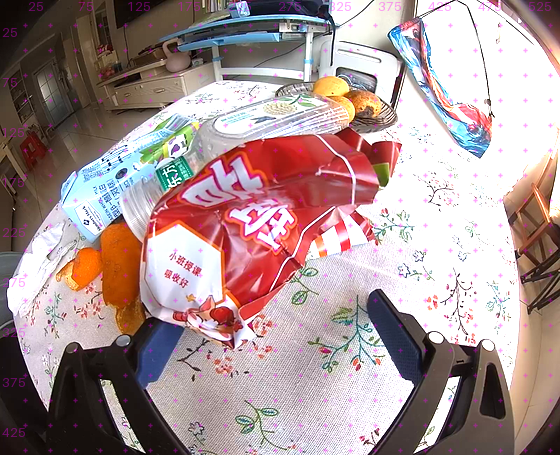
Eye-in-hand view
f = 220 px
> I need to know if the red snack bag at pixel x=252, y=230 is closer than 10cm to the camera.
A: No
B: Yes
B: Yes
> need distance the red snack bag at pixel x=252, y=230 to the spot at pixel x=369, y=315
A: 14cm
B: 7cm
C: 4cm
B: 7cm
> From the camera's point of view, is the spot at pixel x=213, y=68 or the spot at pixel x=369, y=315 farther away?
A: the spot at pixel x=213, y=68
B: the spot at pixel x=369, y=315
A: the spot at pixel x=213, y=68
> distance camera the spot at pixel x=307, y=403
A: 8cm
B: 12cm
A: 8cm
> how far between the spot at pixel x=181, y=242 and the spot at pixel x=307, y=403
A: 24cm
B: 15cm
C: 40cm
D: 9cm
D: 9cm
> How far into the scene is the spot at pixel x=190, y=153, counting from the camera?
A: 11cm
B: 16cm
A: 11cm
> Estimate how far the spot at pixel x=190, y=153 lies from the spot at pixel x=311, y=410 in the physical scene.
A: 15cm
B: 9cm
A: 15cm
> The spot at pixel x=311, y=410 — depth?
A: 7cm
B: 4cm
A: 7cm
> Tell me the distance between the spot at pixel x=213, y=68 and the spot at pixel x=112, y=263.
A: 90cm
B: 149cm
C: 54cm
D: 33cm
B: 149cm
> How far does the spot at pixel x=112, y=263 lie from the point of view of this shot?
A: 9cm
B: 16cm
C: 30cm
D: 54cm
A: 9cm
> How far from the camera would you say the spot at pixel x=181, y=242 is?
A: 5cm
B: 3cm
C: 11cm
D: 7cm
D: 7cm
